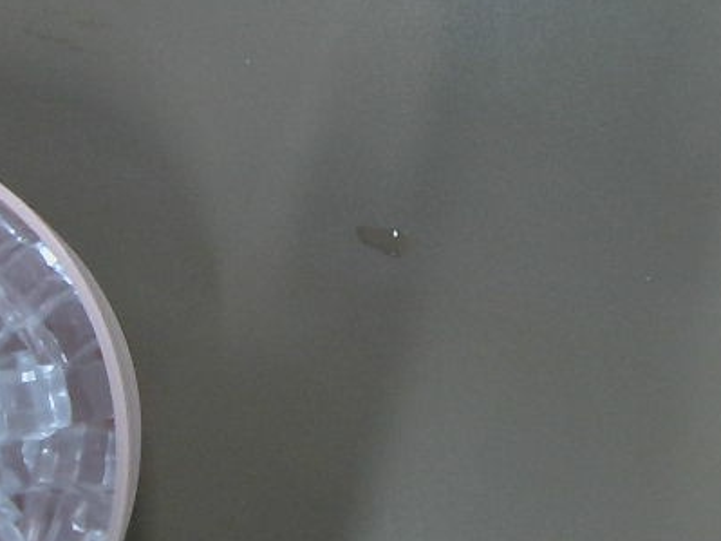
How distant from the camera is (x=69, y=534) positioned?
11.36 inches

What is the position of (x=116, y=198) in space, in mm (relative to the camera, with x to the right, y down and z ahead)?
(-101, -30, 351)

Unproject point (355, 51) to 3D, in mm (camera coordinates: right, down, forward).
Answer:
(-2, -93, 349)

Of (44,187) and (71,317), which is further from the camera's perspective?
(44,187)

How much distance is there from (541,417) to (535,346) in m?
0.028

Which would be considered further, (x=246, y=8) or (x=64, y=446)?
(x=246, y=8)

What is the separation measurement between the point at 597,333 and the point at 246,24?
0.641 ft

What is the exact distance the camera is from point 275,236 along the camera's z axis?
34.7 centimetres

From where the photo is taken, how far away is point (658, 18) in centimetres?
34.4

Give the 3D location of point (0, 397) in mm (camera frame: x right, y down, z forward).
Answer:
(-120, 42, 290)

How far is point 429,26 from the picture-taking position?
349mm

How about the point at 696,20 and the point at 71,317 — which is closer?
the point at 71,317

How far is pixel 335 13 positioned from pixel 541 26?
8.8cm

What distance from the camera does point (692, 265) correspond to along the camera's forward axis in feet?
1.106

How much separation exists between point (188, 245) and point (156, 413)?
69 millimetres

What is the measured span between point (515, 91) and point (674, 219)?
8.5 centimetres

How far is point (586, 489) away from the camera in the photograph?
33.4 cm

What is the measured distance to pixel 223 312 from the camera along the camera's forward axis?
1.134ft

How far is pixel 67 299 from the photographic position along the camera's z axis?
0.942 feet

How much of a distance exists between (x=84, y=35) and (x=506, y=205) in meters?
0.193

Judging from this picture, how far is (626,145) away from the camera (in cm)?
34.1
